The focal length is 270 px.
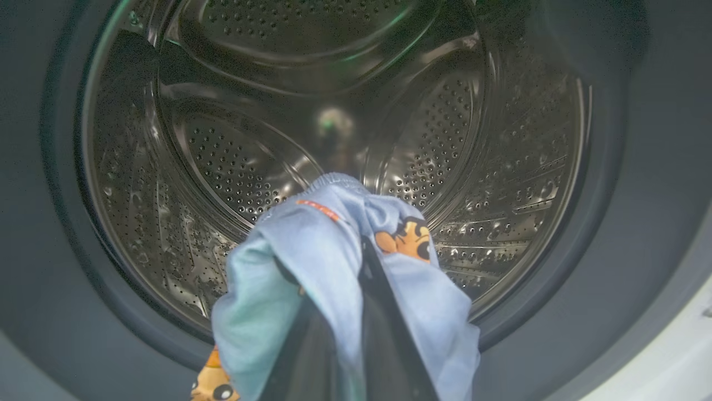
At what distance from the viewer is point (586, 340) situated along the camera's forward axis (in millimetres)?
140

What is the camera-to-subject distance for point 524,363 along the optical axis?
0.165m

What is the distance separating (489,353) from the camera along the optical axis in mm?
188

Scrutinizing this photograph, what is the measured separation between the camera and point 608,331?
13.0 centimetres

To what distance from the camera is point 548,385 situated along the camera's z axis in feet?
0.487

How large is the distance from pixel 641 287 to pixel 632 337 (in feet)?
0.080

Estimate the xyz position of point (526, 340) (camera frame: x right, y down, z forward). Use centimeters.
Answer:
(10.9, 9.3, 17.1)

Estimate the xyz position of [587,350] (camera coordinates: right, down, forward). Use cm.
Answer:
(12.2, 8.2, 13.8)

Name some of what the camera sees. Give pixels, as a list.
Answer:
- blue garment (328, 250)

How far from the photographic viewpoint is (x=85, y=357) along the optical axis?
125 mm

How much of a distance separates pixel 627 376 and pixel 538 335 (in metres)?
0.046

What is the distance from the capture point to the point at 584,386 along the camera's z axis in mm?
135

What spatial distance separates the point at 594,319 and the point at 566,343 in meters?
0.022

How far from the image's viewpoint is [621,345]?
12.4 cm
